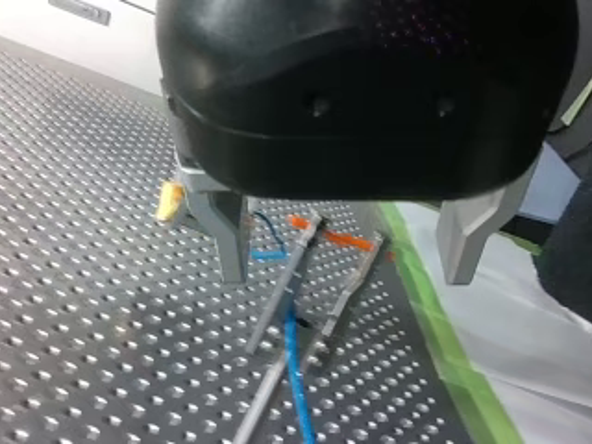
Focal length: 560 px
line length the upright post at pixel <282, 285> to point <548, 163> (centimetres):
113.5
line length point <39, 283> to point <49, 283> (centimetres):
0.5
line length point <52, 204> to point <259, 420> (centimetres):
29.8
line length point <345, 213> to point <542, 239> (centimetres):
45.7
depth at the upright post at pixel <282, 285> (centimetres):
19.8
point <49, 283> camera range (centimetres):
36.1
